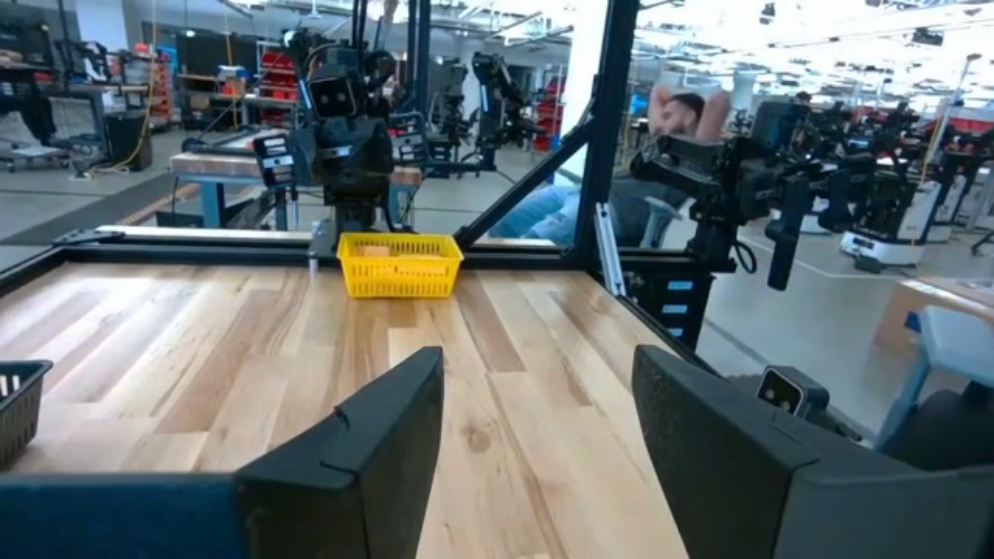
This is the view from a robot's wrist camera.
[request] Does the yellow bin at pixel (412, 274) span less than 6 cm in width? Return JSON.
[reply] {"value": false}
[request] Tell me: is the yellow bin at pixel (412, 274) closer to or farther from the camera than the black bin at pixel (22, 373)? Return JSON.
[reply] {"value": "farther"}
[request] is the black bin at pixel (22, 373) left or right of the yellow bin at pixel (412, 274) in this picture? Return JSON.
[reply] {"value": "left"}
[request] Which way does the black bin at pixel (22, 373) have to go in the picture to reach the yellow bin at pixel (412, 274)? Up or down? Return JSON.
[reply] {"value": "up"}
